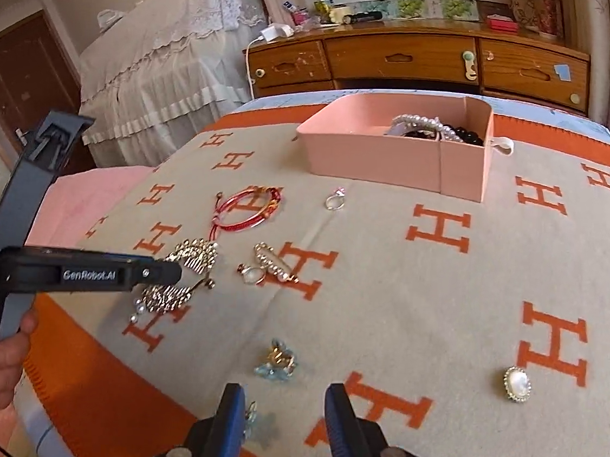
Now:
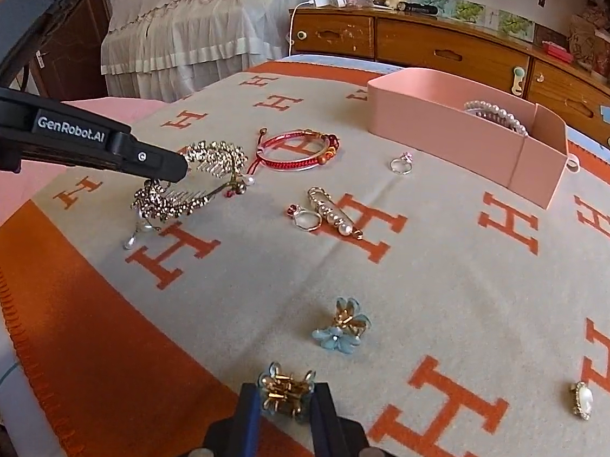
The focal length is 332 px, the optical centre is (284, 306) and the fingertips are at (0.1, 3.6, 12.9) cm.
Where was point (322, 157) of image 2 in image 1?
[265, 212]
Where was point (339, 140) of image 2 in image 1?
[281, 190]
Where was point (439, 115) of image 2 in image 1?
[363, 143]
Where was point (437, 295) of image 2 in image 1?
[364, 317]
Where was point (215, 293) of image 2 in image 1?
[188, 350]
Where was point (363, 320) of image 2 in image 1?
[289, 354]
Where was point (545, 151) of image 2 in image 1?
[465, 150]
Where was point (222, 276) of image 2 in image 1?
[193, 335]
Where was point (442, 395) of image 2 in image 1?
[366, 402]
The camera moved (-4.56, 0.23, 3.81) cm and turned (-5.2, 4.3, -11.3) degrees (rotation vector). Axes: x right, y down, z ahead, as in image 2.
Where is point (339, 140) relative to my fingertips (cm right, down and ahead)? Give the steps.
In image 1: (281, 190)
Lens distortion: too large to triangulate
Depth by eye ≈ 25.6 cm
Right of the camera ≈ 4.8 cm
Down from the camera ≈ -14.2 cm
Offset = (right, down, depth) - fingertips = (4.8, -14.2, 25.6) - (0.1, 3.6, 12.9) = (4.7, -17.8, 12.7) cm
If I closed now, would that point be between the fingertips? no
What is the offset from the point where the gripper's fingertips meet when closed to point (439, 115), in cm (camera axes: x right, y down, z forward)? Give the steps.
In image 1: (363, 143)
Lens distortion: too large to triangulate
Depth by eye ≈ 20.3 cm
Right of the camera ≈ 11.9 cm
Down from the camera ≈ -14.7 cm
Offset = (right, down, depth) - fingertips = (11.9, -14.7, 20.3) - (0.1, 3.6, 12.9) = (11.8, -18.3, 7.4) cm
If I closed now, would that point be between the fingertips? no
